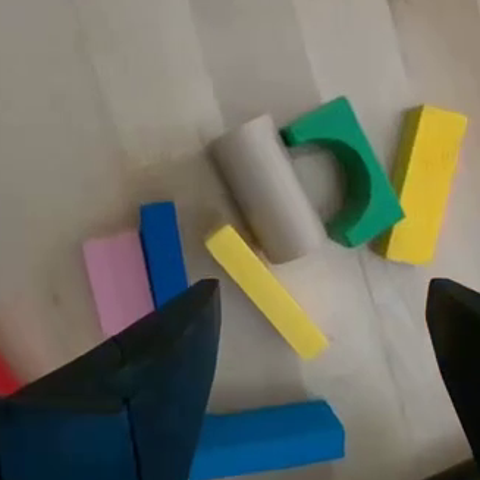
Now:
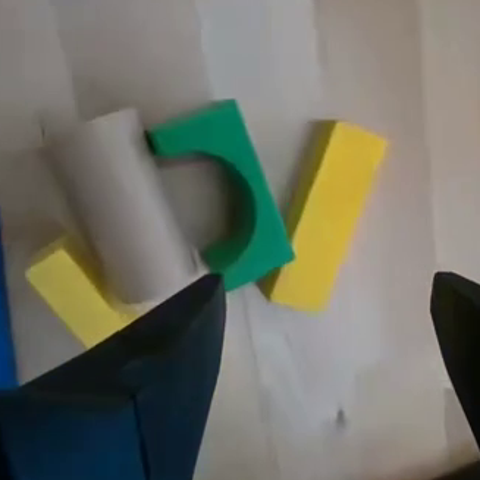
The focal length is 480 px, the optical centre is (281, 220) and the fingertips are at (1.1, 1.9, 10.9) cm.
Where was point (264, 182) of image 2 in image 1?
[374, 158]
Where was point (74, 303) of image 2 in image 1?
[240, 265]
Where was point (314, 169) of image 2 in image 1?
[409, 147]
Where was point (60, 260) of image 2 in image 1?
[227, 233]
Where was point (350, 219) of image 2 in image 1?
[444, 183]
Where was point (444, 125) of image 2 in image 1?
out of view
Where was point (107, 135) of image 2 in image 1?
[254, 133]
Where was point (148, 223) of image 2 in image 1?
[291, 197]
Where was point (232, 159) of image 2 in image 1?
[349, 141]
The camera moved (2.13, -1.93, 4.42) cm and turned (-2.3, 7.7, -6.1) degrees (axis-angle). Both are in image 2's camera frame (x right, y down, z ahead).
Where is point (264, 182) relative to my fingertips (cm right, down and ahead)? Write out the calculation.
Same point in image 1: (374, 158)
Lens distortion: small
Without the rotation = (374, 158) rotated by (2.3, -7.7, 6.1) degrees = (316, 146)
Shift in x = 316 − 264 = 52 px
Pixels from centre = 316 − 281 = 35 px
Depth = (focal length × move right − pixels from centre × move ahead) ÷ shift = (480 × 2.13 − 35 × 4.42) ÷ 52 = (1022.4 − 154.7) ÷ 52 = 867.7 ÷ 52 = 16.7 cm
Right of the camera = (x − centre x) × depth ÷ focal length = (264 − 281) × 16.7 ÷ 480 = -0.6 cm
Down from the camera = (y − centre y) × depth ÷ focal length = (182 − 220) × 16.7 ÷ 480 = -1.3 cm
From the fingertips = (right, down, depth) − fingertips = (-0.6, -1.3, 16.7) − (1.1, 1.9, 10.9) = (-1.7, -3.2, 5.8) cm
Is that point where the fingertips would close? no
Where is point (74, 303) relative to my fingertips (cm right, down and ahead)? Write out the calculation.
Same point in image 1: (240, 265)
Lens distortion: small
Without the rotation = (240, 265) rotated by (2.3, -7.7, 6.1) degrees = (171, 238)
Shift in x = 171 − 74 = 97 px
Pixels from centre = 171 − 281 = -110 px
Depth = (focal length × move right − pixels from centre × move ahead) ÷ shift = (480 × 2.13 − (-110) × 4.42) ÷ 97 = (1022.4 − (-486.2)) ÷ 97 = 1508.6 ÷ 97 = 15.6 cm
Right of the camera = (x − centre x) × depth ÷ focal length = (74 − 281) × 15.6 ÷ 480 = -6.7 cm
Down from the camera = (y − centre y) × depth ÷ focal length = (303 − 220) × 15.6 ÷ 480 = 2.7 cm
From the fingertips = (right, down, depth) − fingertips = (-6.7, 2.7, 15.6) − (1.1, 1.9, 10.9) = (-7.8, 0.8, 4.7) cm
Is that point where the fingertips would close? no
